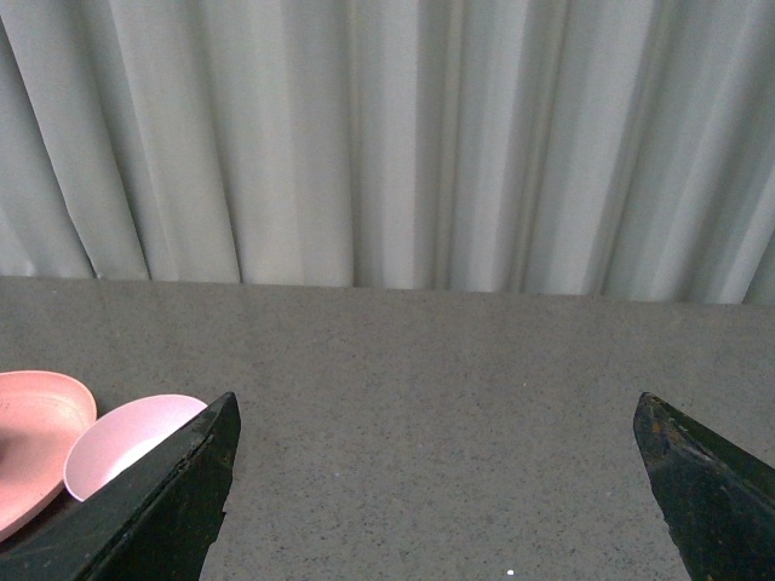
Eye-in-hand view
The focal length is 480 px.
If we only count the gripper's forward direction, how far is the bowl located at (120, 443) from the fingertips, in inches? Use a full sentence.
The gripper's remaining advance to be level with the bowl located at (120, 443) is 9.3 in.

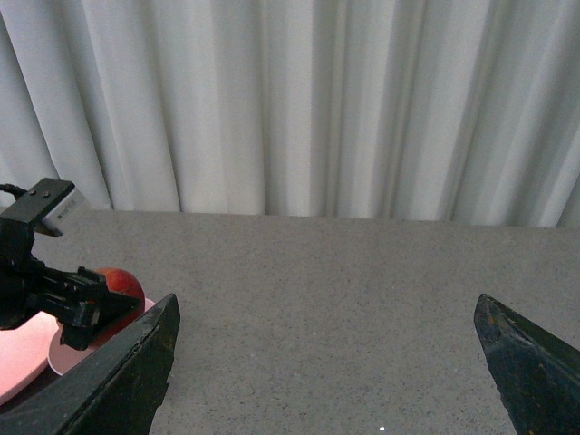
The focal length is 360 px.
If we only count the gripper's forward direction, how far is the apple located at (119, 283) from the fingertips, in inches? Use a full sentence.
The gripper's remaining advance to be level with the apple located at (119, 283) is 8.1 in.

